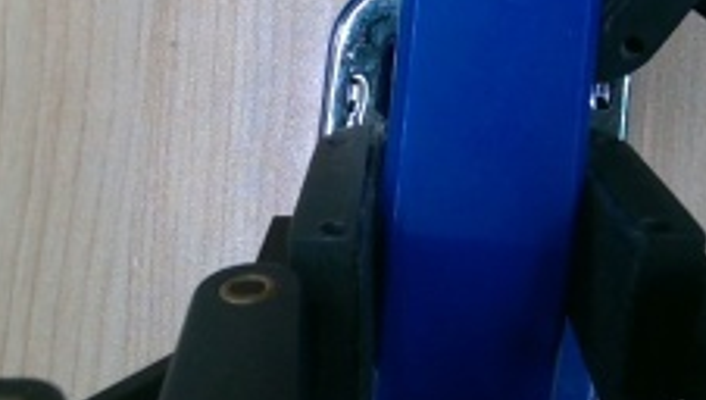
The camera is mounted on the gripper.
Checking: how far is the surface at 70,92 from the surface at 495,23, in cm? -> 10.4 centimetres
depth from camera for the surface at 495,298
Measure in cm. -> 7.4 centimetres
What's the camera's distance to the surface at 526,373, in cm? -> 7.5 centimetres
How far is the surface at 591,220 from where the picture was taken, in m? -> 0.072 metres
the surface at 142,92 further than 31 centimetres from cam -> No
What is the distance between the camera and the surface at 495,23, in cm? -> 7.0 centimetres
